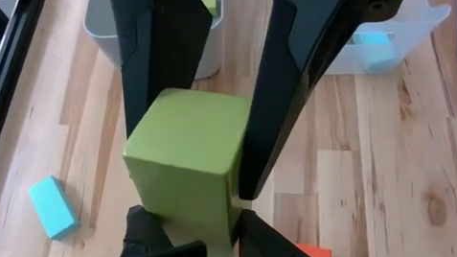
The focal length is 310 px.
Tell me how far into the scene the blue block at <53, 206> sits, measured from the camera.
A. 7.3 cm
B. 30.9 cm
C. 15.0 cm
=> B
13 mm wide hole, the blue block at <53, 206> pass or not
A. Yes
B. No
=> B
